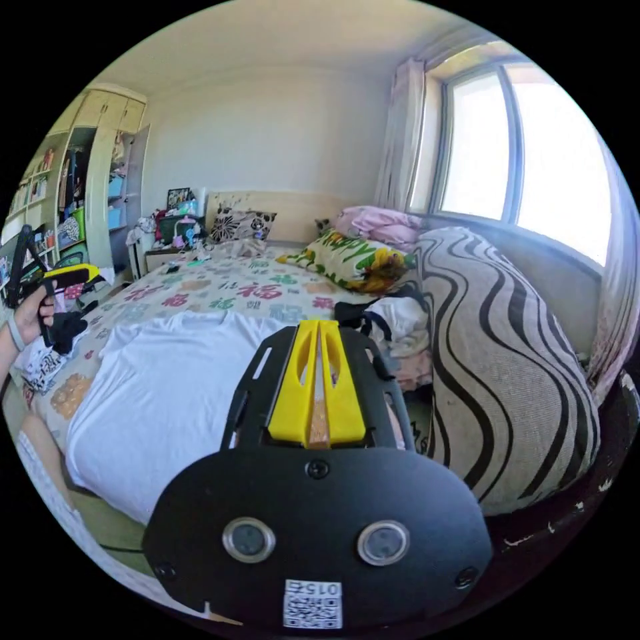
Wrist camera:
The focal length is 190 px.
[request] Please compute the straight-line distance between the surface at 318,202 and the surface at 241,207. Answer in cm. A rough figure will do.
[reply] About 86 centimetres
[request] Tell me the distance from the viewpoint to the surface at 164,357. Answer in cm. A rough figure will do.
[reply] About 44 centimetres
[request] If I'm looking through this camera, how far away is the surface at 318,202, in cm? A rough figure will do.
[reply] About 183 centimetres
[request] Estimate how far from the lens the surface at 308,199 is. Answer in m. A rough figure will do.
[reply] About 1.81 metres
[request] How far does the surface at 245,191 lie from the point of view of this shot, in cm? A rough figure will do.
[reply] About 167 centimetres
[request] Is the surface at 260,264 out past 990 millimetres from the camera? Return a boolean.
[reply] True
